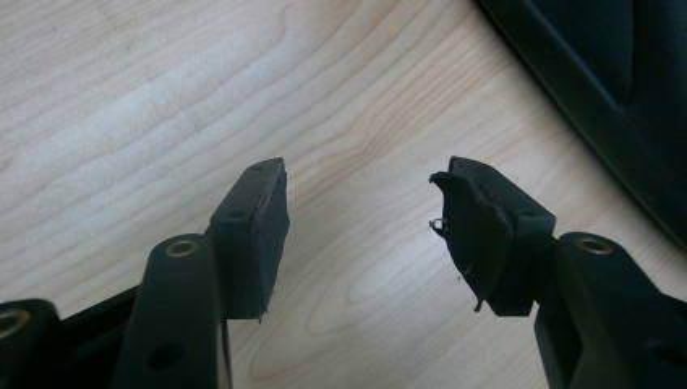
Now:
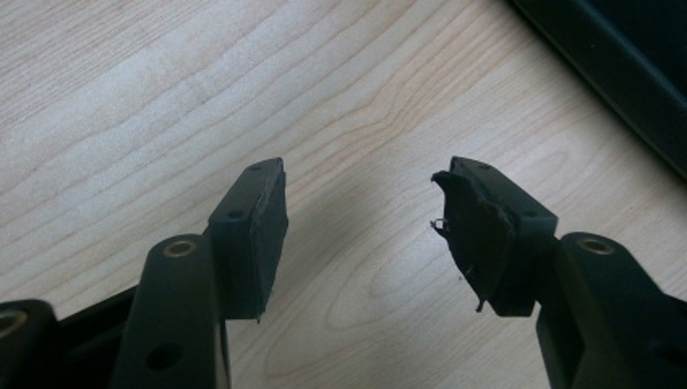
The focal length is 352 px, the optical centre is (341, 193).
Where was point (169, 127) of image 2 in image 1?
[168, 151]
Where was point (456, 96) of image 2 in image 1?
[421, 127]
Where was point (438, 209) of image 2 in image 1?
[407, 225]
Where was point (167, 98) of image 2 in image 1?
[167, 125]
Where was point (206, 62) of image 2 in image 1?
[203, 95]
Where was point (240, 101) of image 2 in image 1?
[232, 129]
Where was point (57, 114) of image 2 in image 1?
[66, 138]
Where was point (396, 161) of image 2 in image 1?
[369, 182]
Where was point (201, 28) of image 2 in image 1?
[200, 66]
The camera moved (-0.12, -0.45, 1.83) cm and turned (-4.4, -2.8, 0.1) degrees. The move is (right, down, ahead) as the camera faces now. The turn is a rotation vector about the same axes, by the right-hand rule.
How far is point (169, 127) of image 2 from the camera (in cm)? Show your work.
In image 1: (168, 151)
Lens distortion: small
With the camera's turn undone = (168, 151) rotated by (4.4, 2.8, -0.1) degrees = (187, 125)
Shift in x = 187 - 169 = 18 px
Pixels from centre = 187 - 341 = -154 px
Depth = (focal length * move right - pixels from centre * move ahead) / shift = (352 * (-0.12) - (-154) * 1.83) / 18 = (-42.24 - (-281.82)) / 18 = 239.58 / 18 = 13.3 cm
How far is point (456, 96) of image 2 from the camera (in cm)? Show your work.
In image 1: (421, 127)
Lens distortion: small
With the camera's turn undone = (421, 127) rotated by (4.4, 2.8, -0.1) degrees = (441, 97)
Shift in x = 441 - 456 = -15 px
Pixels from centre = 441 - 341 = 100 px
Depth = (focal length * move right - pixels from centre * move ahead) / shift = (352 * (-0.12) - 100 * 1.83) / (-15) = (-42.24 - 183) / (-15) = -225.24 / (-15) = 15.0 cm
